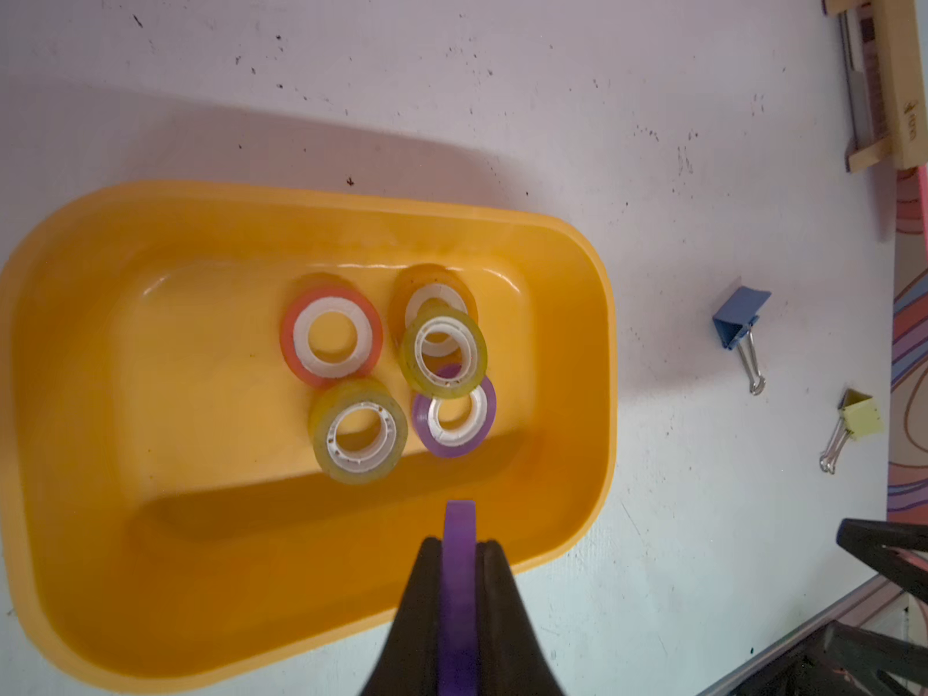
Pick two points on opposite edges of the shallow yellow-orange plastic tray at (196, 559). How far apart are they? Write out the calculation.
Actual size ≈ 16.4 cm
Edge pixels: (296, 190), (309, 648)
Apparent size = √((309 − 296)² + (648 − 190)²) = 458 px
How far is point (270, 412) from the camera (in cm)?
20.2
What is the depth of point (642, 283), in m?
0.311
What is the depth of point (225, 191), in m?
0.134
